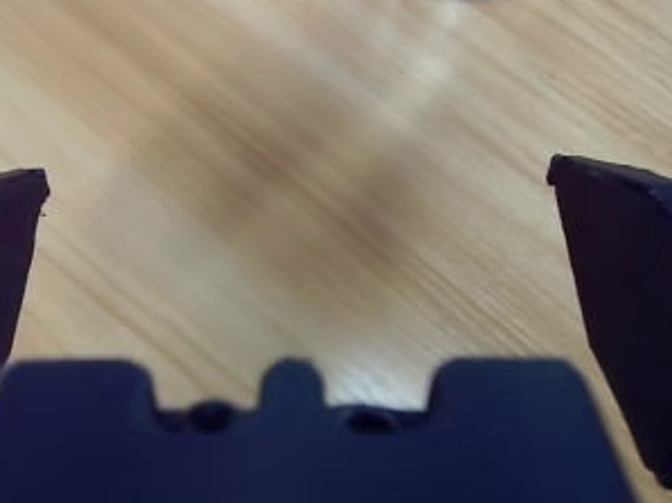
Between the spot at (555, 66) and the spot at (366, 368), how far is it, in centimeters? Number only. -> 14.9
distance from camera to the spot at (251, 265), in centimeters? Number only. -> 26.9
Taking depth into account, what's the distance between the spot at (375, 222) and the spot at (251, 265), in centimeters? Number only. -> 5.3
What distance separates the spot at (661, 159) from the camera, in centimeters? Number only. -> 28.2
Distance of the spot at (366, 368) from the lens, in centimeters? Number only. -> 26.6
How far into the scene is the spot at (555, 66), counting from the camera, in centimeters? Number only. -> 28.4
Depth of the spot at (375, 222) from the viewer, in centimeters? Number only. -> 27.3
